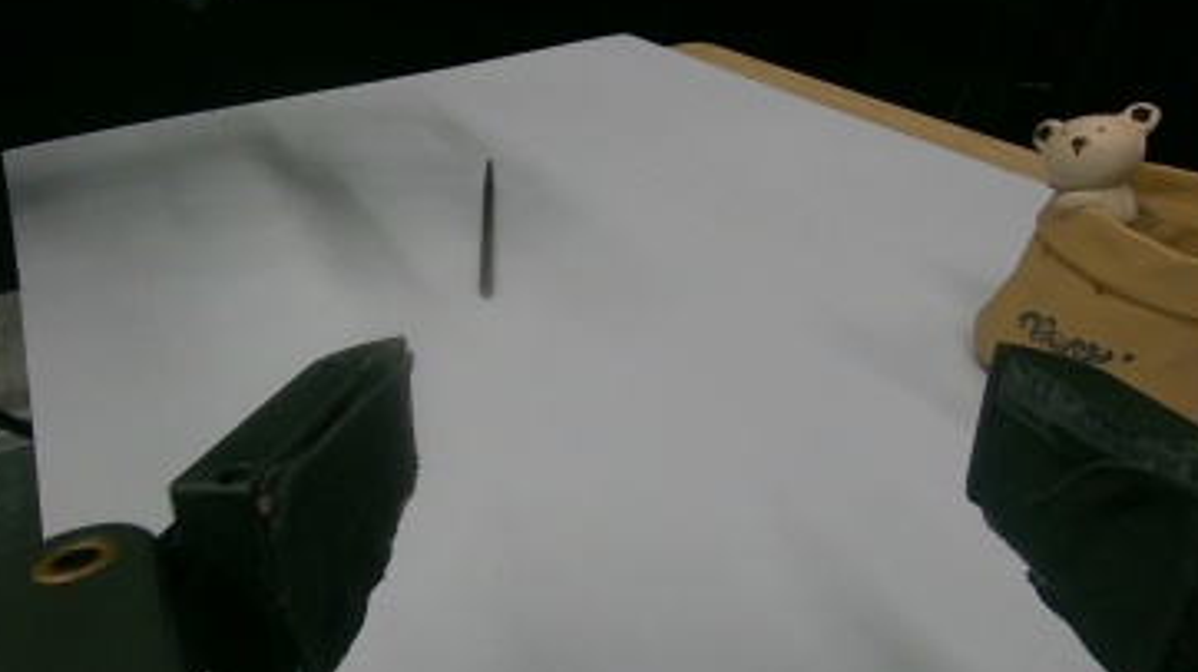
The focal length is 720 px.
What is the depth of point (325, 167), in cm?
44.7
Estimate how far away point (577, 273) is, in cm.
34.9
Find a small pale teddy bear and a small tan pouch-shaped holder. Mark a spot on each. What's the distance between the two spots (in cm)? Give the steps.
Small pale teddy bear: at (1093, 147), depth ≈ 22.4 cm
Small tan pouch-shaped holder: at (1159, 296), depth ≈ 21.7 cm
Offset in the image plane ≈ 5.0 cm
Depth offset = 22.4 − 21.7 = 0.7 cm
Total distance = √(offset in the image plane² + depth offset²) = √(5.0² + 0.7²) = 5.0 cm
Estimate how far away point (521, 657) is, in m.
0.193
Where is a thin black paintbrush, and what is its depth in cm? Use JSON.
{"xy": [488, 190], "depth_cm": 41.4}
